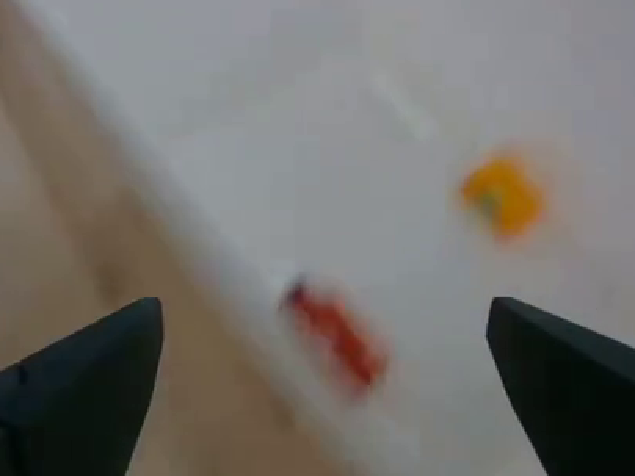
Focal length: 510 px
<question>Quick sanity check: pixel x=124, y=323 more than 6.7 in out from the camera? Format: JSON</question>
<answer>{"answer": false}</answer>
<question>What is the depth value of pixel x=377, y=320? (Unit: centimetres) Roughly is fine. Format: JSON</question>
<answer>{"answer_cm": 40}</answer>
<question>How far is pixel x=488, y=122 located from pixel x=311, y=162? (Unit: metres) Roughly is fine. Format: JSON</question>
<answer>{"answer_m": 0.16}</answer>
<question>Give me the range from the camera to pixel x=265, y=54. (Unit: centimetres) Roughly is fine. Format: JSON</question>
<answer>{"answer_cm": 46}</answer>
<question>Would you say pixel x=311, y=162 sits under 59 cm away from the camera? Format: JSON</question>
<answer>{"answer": true}</answer>
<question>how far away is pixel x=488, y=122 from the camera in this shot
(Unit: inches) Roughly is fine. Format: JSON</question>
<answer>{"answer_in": 17}</answer>
